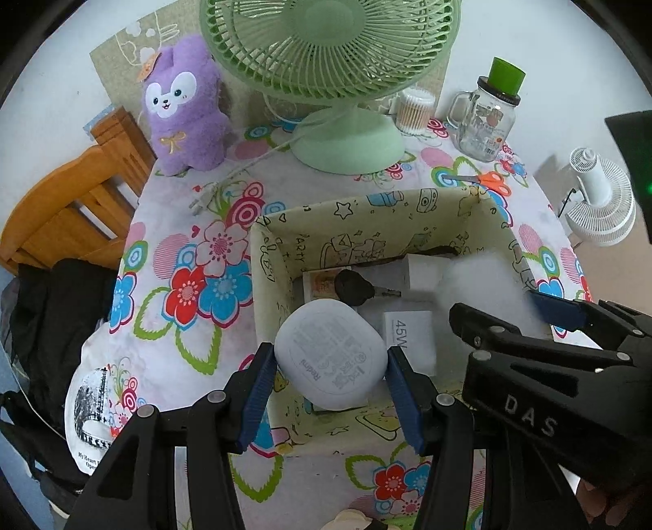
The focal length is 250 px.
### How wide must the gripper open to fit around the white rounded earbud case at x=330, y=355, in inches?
2.0 in

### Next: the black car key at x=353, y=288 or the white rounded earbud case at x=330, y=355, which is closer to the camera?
the white rounded earbud case

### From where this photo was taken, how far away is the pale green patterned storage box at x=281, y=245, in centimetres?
18.9 cm

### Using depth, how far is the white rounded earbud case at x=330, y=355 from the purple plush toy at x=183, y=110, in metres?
0.353 m

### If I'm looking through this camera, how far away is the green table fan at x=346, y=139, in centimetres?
30.9 cm

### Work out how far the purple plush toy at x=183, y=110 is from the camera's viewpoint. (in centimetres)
23.4 cm

